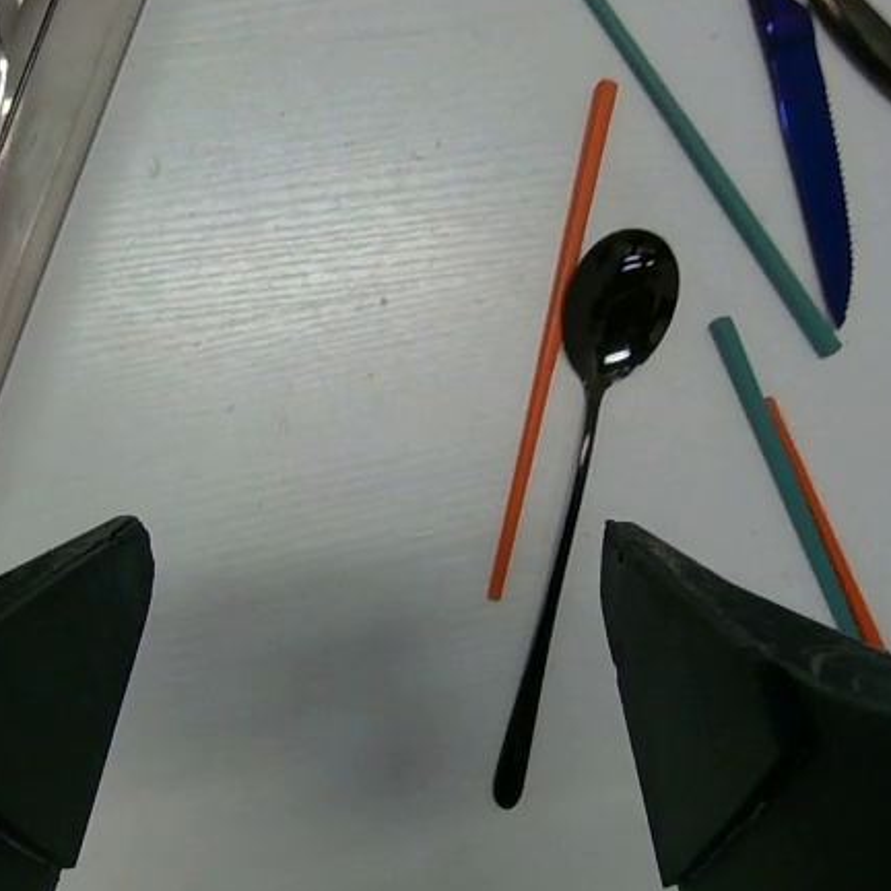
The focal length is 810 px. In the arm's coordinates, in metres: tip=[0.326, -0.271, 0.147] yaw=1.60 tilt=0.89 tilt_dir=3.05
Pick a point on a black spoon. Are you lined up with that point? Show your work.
Black spoon: pixel (568, 522)
Where the gripper would land if lowered vertically: (332, 492)
Offset right in the picture ≈ 0.085 m
Offset up in the picture ≈ -0.011 m
Picture right, in the arm's axes = (cos(yaw), sin(yaw)) = (cos(1.60), sin(1.60)) = (-0.029, 1.000)
Picture up, in the arm's axes = (-sin(yaw), cos(yaw)) = (-1.000, -0.029)
Move = offset right * picture right + offset up * picture up = 0.085 * (-0.029, 1.000) + (-0.011) * (-1.000, -0.029) = (0.009, 0.085) m
Goal = tip + move = (0.326, -0.271) + (0.009, 0.085) = (0.335, -0.186) m
Distance to move = sqrt(0.009^2 + 0.085^2) = 0.085 m
Lined up (within 0.02 m)? 0.085 >= 0.02, so no
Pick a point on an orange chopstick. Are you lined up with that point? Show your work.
Orange chopstick: pixel (549, 345)
Where the gripper would land if lowered vertically: (332, 492)
Offset right in the picture ≈ 0.077 m
Offset up in the picture ≈ 0.052 m
Picture right, in the arm's axes = (cos(yaw), sin(yaw)) = (cos(1.60), sin(1.60)) = (-0.029, 1.000)
Picture up, in the arm's axes = (-sin(yaw), cos(yaw)) = (-1.000, -0.029)
Move = offset right * picture right + offset up * picture up = 0.077 * (-0.029, 1.000) + 0.052 * (-1.000, -0.029) = (-0.054, 0.075) m
Goal = tip + move = (0.326, -0.271) + (-0.054, 0.075) = (0.272, -0.196) m
Distance to move = sqrt((-0.054)^2 + 0.075^2) = 0.092 m
Lined up (within 0.02 m)? 0.092 >= 0.02, so no
